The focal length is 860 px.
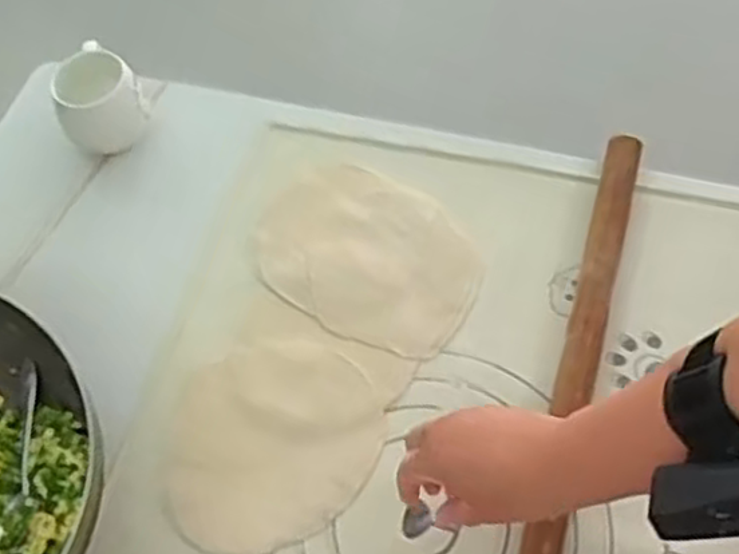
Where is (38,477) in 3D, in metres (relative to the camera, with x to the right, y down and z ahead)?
(-0.243, 0.147, 0.629)

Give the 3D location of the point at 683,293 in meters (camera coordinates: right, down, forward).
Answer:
(0.289, 0.015, 0.797)

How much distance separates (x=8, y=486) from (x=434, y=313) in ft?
1.182

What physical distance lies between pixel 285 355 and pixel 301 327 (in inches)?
1.13

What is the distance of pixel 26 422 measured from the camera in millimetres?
661

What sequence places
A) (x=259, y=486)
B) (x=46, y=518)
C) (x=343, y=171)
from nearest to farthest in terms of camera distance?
(x=46, y=518), (x=259, y=486), (x=343, y=171)

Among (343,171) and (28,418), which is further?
(343,171)

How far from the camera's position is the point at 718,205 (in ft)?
2.550

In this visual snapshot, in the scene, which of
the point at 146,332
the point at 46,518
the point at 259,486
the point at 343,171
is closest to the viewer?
the point at 46,518

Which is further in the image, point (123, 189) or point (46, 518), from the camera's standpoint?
point (123, 189)

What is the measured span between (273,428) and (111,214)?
271 mm

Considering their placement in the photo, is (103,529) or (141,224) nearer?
(103,529)

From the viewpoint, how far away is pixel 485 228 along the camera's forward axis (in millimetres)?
787

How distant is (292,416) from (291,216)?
198 mm

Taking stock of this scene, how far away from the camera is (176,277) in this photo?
30.69 inches

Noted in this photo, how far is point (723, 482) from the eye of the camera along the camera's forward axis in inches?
16.00

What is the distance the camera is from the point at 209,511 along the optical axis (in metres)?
0.662

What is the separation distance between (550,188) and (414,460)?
1.113 feet

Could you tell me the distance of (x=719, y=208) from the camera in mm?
777

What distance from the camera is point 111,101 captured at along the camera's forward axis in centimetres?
82.6

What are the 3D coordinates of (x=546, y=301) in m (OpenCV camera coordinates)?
(0.153, 0.021, 0.745)

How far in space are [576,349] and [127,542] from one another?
0.371 metres

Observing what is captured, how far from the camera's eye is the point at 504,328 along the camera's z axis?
2.429 feet
